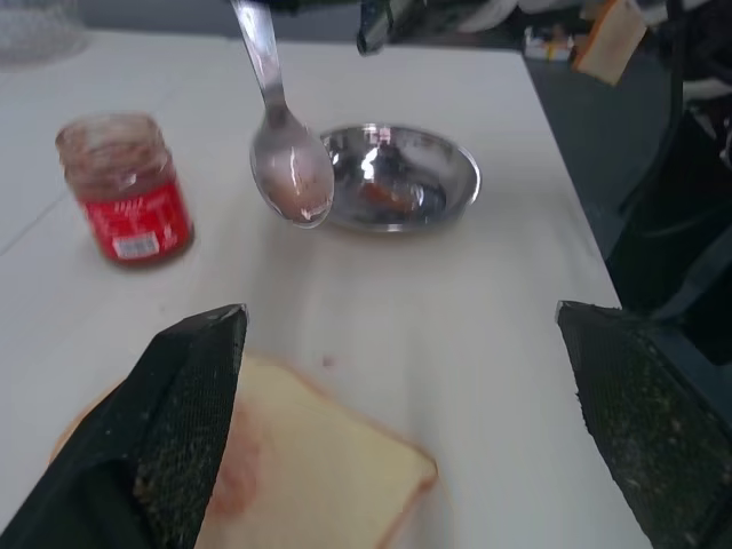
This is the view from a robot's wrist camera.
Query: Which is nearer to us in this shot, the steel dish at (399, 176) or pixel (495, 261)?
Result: pixel (495, 261)
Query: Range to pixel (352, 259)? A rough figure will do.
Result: 30 cm
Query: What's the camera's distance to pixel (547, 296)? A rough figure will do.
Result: 27 cm
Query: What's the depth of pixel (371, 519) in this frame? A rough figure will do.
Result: 17 cm
